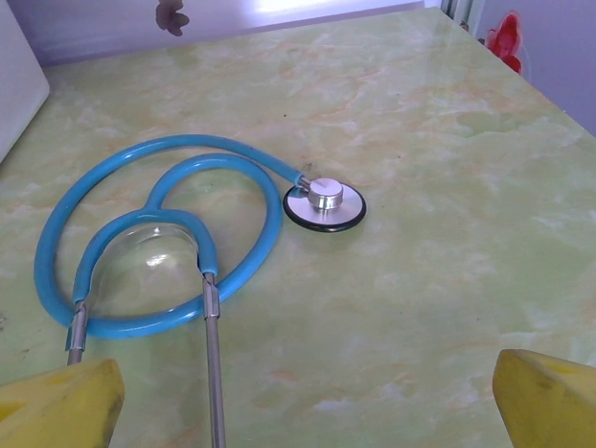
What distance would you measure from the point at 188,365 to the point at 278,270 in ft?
0.201

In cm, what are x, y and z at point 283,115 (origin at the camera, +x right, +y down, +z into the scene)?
(-1.1, -8.2, 28.3)

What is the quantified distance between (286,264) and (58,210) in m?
0.144

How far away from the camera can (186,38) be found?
1.303 ft

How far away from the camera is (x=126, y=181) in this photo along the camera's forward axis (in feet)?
0.800

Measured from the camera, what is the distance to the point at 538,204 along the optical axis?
0.683 feet

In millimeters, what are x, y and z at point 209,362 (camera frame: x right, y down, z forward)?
(-37, 58, 156)

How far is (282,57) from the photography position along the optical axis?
0.346 meters

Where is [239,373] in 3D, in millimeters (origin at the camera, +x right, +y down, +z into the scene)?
(-25, 63, 157)

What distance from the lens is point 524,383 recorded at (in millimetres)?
81

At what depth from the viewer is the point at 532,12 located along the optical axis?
0.353 m

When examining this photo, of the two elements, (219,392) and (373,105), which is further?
(373,105)

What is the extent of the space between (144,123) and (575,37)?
1.196 ft

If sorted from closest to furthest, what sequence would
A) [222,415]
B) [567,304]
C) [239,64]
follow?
[222,415] < [567,304] < [239,64]

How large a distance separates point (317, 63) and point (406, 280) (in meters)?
0.231

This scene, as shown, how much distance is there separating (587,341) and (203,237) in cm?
17.9

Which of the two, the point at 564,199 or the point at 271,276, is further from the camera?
the point at 564,199

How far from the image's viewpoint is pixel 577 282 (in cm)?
17.4

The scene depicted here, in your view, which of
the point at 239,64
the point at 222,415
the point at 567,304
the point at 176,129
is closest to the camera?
the point at 222,415

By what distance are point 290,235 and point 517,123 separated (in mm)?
183

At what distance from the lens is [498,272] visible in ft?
0.593

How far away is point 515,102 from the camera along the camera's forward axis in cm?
27.5

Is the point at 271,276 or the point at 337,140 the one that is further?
the point at 337,140
